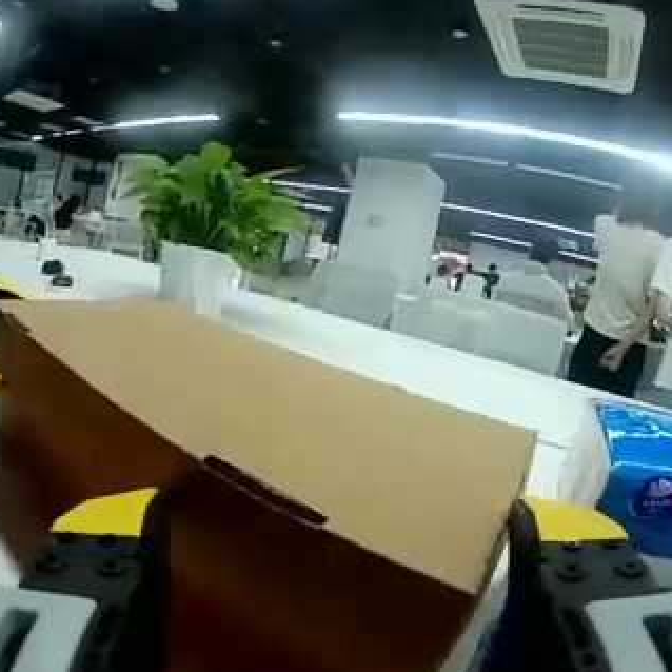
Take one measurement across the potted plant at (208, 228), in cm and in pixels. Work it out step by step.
True span ~ 28.0 cm
Edge pixels: (157, 244), (294, 203)
Span in the image = sqrt((294 - 157)**2 + (244 - 203)**2) = 143 px
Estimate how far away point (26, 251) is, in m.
1.14
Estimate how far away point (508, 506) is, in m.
0.11
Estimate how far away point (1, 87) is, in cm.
390.6
